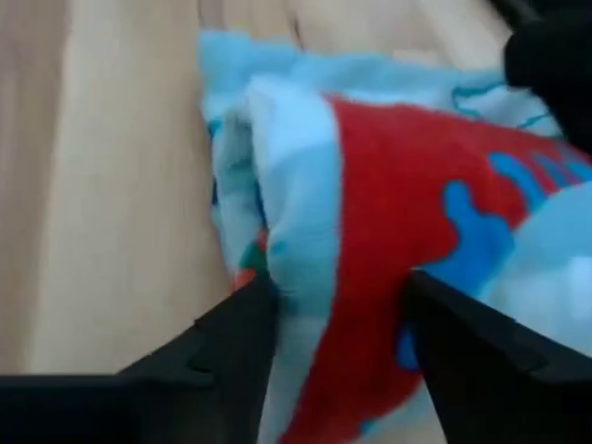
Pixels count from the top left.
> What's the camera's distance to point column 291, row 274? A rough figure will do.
10 cm
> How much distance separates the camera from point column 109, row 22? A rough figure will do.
24 cm
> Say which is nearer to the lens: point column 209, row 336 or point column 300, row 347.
point column 209, row 336
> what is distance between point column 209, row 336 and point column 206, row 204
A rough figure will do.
13 cm
